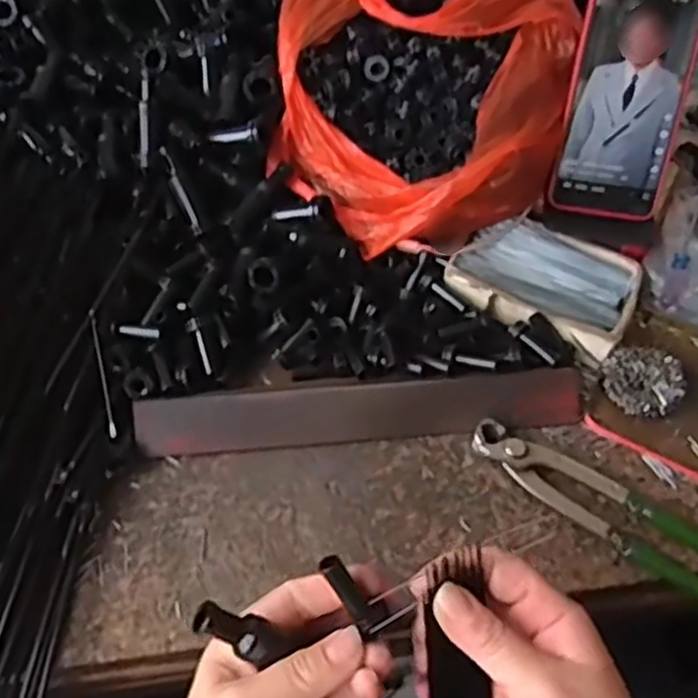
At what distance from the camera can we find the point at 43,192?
0.486m

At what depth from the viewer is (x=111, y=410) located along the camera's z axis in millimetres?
440

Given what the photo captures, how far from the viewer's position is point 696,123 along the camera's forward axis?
70.3 centimetres

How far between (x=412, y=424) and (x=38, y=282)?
0.258 metres

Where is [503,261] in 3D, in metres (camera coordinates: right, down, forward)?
(0.116, -0.066, 0.551)

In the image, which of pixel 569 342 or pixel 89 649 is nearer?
pixel 89 649

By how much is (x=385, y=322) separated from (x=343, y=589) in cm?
22.6

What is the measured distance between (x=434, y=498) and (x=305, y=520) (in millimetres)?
80

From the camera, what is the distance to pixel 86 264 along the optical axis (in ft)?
1.564

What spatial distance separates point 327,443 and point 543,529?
140 millimetres

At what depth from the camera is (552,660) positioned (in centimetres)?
30.9

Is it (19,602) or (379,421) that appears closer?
(19,602)

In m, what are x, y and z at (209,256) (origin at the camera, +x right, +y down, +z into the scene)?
(-0.098, -0.065, 0.501)

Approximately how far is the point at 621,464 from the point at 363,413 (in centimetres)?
16.8

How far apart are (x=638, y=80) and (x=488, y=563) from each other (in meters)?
0.359

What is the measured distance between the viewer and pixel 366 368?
1.620 ft

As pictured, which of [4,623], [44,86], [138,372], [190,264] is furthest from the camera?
[44,86]

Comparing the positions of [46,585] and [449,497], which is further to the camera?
[449,497]

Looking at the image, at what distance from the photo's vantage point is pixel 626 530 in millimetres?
455

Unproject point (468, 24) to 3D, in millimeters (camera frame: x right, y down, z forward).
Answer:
(85, -231, 509)

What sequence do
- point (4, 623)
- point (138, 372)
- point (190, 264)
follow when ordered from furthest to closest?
point (190, 264), point (138, 372), point (4, 623)

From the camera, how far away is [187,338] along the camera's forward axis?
0.474 metres

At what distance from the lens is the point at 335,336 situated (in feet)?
1.701
